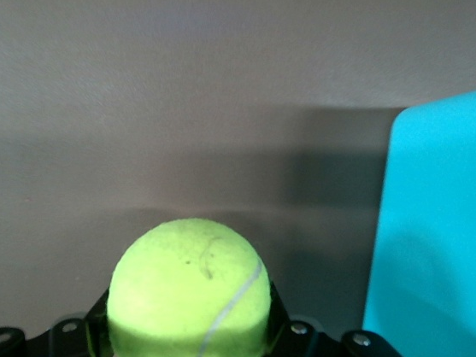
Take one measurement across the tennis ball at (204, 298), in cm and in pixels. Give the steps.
Physical size ≈ 6.0 cm
Edge pixels: (108, 298), (270, 298)
Size in pixels = 270 - 108 = 162 px
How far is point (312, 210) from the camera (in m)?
0.176
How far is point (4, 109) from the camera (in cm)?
16.1
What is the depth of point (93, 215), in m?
0.170
